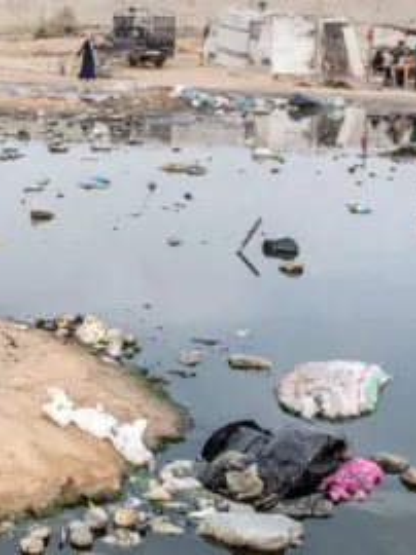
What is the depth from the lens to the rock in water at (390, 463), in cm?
500.8
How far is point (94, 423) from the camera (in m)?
4.88
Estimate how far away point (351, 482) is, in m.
4.73
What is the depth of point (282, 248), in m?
9.42
